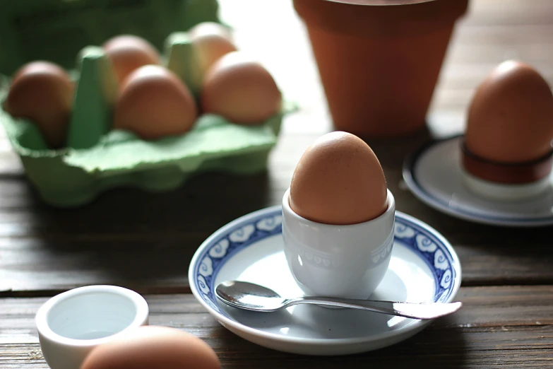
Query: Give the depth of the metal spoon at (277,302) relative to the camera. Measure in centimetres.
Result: 45.9 centimetres
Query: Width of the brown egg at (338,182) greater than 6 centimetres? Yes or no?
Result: No
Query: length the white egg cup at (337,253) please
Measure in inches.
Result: 2.0 inches
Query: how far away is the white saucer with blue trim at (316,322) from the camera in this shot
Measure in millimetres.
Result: 452 millimetres
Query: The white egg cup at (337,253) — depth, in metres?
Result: 0.442 metres
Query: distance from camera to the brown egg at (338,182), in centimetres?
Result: 43.7 centimetres
